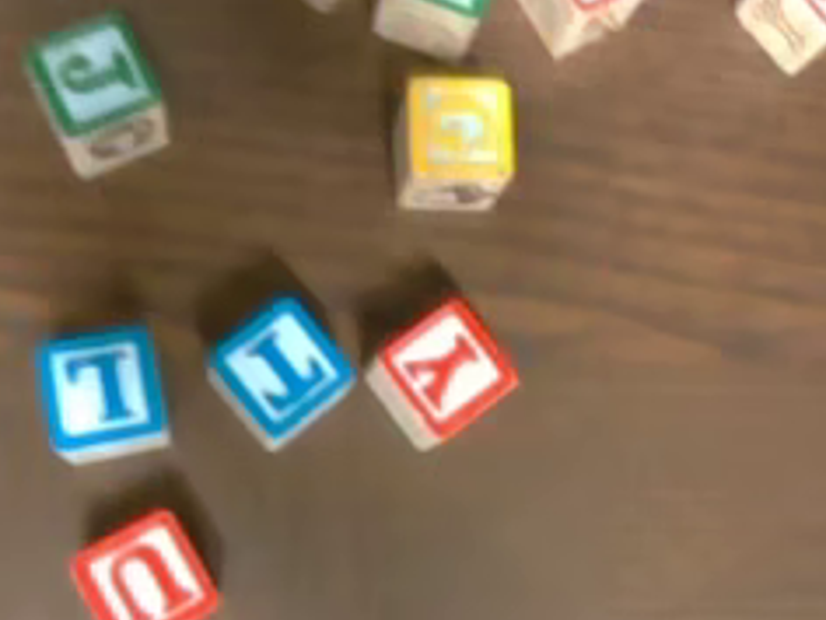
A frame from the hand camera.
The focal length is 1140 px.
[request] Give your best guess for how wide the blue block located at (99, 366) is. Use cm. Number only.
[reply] 3.0
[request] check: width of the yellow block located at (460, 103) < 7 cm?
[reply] yes
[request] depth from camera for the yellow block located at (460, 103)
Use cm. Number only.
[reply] 33.2
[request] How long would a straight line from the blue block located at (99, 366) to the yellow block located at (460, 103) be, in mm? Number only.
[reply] 128
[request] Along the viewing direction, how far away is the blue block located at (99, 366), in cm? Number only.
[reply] 30.9
